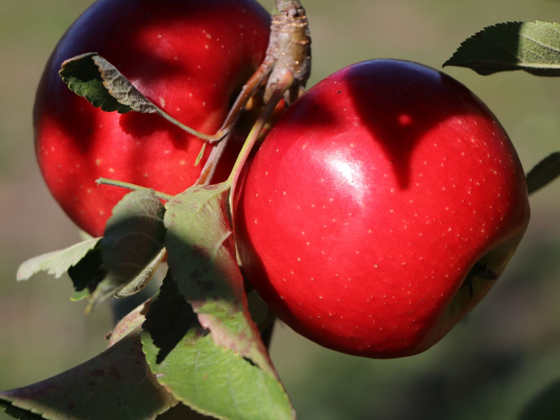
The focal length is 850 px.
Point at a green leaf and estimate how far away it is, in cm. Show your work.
Pixel: (211, 268)
Edge pixels: (186, 191), (273, 374)
Span in pixels = sqrt((273 - 186)^2 + (374 - 191)^2) = 203 px
True span ≈ 4.8 cm
Distance = focal length * true span / span in pixels = 850 * 4.8 / 203 = 20.1 cm
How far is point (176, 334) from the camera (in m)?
0.220
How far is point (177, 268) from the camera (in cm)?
19.7
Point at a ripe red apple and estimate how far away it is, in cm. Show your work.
Pixel: (380, 209)
Edge pixels: (295, 330), (466, 88)
Span in pixels = sqrt((466 - 295)^2 + (330 - 88)^2) = 296 px
True span ≈ 7.6 cm
Distance = focal length * true span / span in pixels = 850 * 7.6 / 296 = 21.8 cm
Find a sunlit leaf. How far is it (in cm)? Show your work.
Pixel: (56, 260)
Edge pixels: (16, 275), (99, 238)
Span in pixels = sqrt((99 - 16)^2 + (275 - 238)^2) = 91 px
True span ≈ 2.3 cm
Distance = focal length * true span / span in pixels = 850 * 2.3 / 91 = 21.5 cm
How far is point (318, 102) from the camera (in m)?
0.228
